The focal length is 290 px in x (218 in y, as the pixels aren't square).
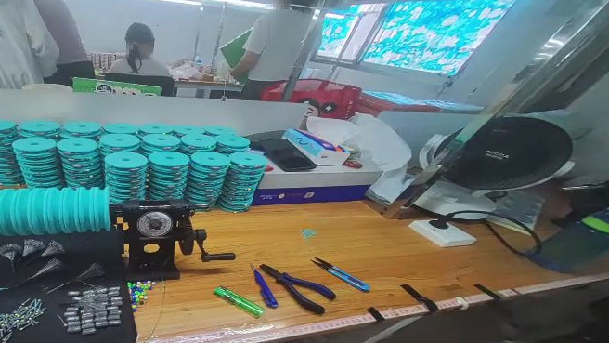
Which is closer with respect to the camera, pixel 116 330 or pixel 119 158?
pixel 116 330

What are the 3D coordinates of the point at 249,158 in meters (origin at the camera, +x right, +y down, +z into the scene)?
(-0.107, -0.038, 0.632)

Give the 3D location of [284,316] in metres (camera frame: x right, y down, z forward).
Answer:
(-0.021, 0.282, 0.429)

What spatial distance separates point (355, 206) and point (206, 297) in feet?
1.867

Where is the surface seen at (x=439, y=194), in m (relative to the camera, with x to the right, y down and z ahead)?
(0.324, 0.091, 0.976)

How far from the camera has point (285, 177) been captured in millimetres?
721

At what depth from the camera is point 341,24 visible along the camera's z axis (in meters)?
3.440

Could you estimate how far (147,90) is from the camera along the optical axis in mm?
1091

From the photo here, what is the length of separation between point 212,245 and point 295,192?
299 mm

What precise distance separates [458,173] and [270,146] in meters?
0.607

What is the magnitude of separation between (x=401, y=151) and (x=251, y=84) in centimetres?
143.5

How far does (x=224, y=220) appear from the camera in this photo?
62.6 cm

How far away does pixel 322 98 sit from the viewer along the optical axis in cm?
134.1

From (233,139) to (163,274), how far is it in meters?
0.426

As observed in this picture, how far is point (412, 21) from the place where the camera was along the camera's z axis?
2.930m

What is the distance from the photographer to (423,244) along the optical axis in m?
0.795

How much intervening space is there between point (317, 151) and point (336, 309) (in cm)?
44.3

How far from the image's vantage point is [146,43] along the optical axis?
1.664m

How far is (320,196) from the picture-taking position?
0.826 metres
